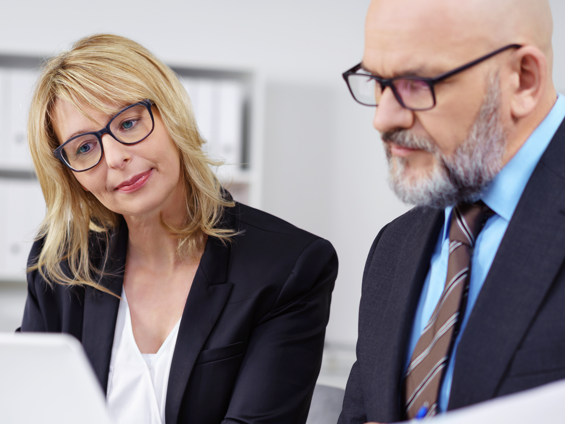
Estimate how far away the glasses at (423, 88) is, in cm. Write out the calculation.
Edge pixels: (349, 69), (521, 46)
Physical size ≈ 17.8 cm
Size in the image = sqrt((521 - 349)^2 + (69 - 46)^2) = 174 px
Focal length ≈ 1460 px
Distance = focal length * physical size / size in the image = 1460 * 17.8 / 174 = 149.4 cm
